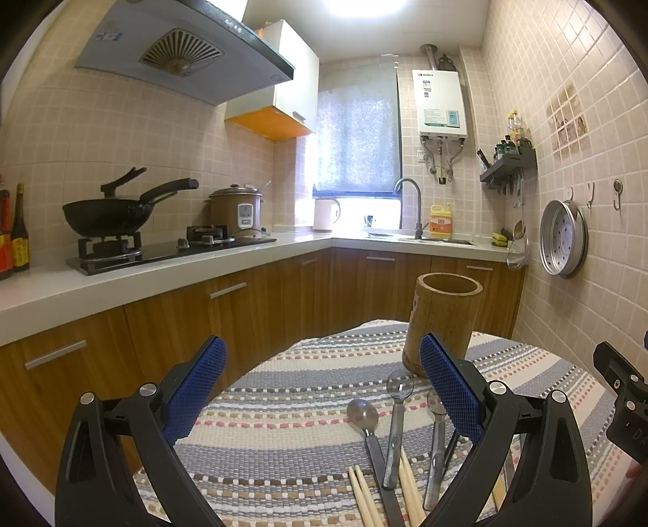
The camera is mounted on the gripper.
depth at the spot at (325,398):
25.3 centimeters
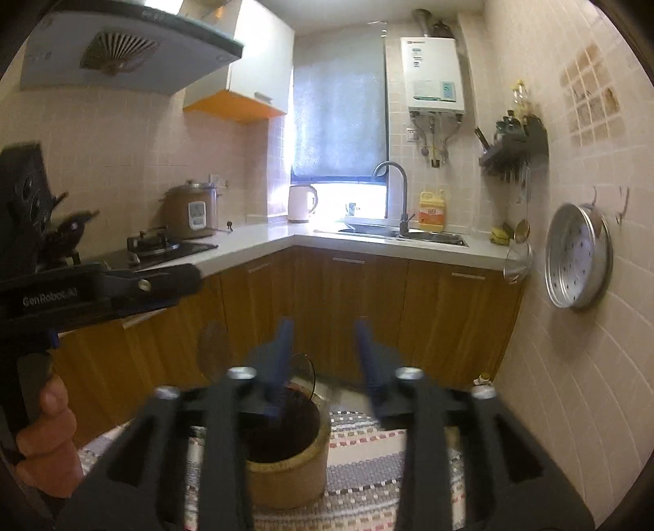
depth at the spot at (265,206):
152.4 centimeters
